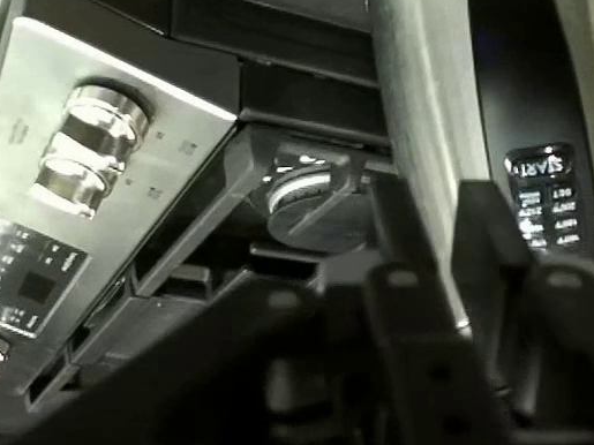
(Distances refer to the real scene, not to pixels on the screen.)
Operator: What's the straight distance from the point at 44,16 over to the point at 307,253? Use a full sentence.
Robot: A straight line from the point at 44,16 to the point at 307,253 would be 30.1 cm long.
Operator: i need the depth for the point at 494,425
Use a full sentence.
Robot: The depth of the point at 494,425 is 9.1 cm.
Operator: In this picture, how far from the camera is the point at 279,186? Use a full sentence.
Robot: The point at 279,186 has a depth from the camera of 62.6 cm.
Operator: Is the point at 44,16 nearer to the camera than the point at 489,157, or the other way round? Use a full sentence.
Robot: For the point at 489,157 versus the point at 44,16, closer to the camera is the point at 489,157.
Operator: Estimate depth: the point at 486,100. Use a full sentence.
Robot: The distance from the camera to the point at 486,100 is 32.6 cm.
